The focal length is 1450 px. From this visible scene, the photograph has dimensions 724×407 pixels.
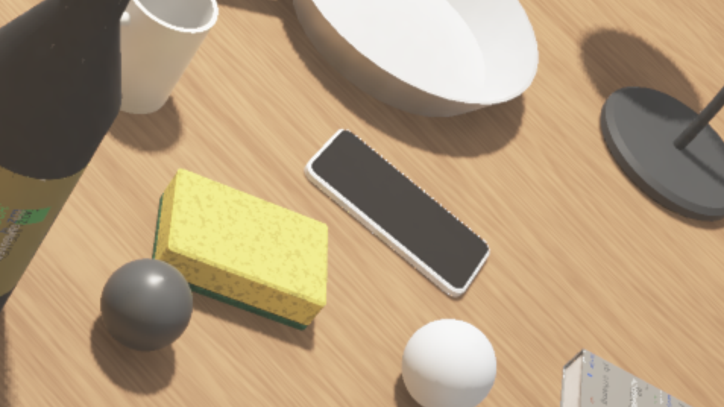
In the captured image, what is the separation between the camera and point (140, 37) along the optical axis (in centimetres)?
97.5

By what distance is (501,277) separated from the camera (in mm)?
1120

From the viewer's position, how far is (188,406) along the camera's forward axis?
885 millimetres

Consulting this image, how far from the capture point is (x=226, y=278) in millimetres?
936

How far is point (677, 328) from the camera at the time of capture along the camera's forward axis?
119.3cm

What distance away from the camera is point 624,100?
1.340 metres

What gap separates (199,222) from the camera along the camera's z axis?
0.942 m

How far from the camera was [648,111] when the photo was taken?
1.350m
